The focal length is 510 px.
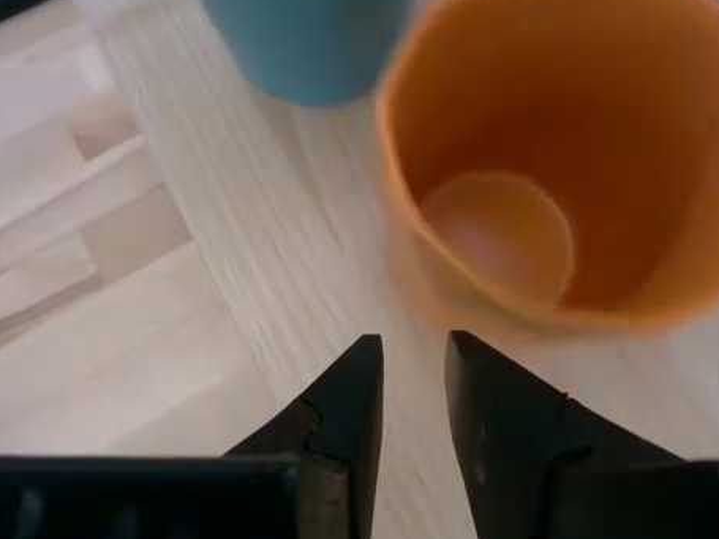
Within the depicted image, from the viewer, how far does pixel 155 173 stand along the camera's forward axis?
0.37 m

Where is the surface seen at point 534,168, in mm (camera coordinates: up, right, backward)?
(39, 67, -197)

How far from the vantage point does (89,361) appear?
335mm

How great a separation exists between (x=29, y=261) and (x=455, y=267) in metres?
0.35

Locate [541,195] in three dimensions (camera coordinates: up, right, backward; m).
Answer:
(0.030, 0.074, -0.207)

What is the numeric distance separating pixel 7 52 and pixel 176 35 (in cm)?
26.5

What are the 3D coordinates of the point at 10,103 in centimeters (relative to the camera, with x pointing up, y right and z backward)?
(12.7, -26.7, -38.4)

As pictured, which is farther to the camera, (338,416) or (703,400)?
(703,400)

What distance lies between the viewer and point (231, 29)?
0.608 feet

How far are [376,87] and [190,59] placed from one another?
8.4cm

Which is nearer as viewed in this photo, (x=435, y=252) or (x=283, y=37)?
(x=435, y=252)

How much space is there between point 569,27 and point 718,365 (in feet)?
0.46

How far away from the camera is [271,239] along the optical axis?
0.669 feet

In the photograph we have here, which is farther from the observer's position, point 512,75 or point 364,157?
point 364,157

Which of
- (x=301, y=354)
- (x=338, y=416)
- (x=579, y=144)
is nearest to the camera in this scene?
(x=338, y=416)

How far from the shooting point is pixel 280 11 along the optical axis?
0.16 m

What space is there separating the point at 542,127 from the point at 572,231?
0.05 meters

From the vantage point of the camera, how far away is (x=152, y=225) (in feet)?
1.18

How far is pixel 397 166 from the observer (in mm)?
105

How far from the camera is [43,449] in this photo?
321mm

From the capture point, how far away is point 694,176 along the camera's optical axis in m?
0.13

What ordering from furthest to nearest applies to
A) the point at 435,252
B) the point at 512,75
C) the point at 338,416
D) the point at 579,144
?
1. the point at 579,144
2. the point at 512,75
3. the point at 435,252
4. the point at 338,416
